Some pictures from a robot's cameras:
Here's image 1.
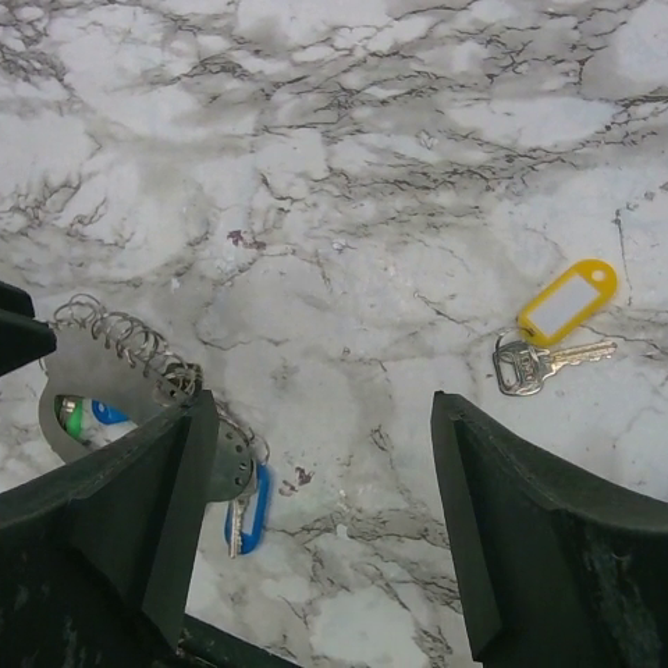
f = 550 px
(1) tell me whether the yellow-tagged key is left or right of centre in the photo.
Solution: Right.
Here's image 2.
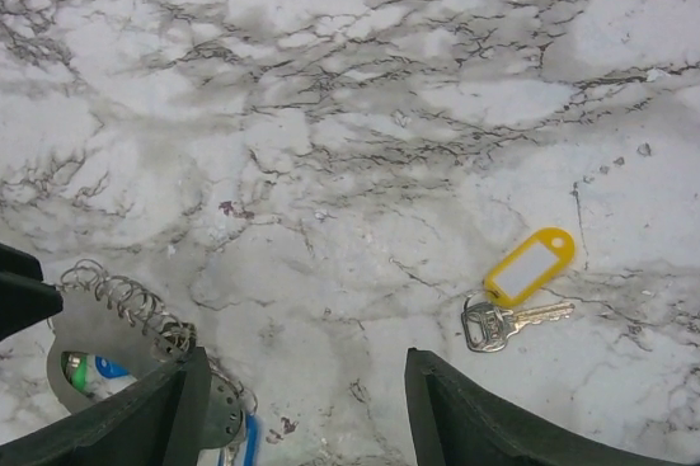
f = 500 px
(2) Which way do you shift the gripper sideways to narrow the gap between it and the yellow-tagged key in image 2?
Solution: Right.
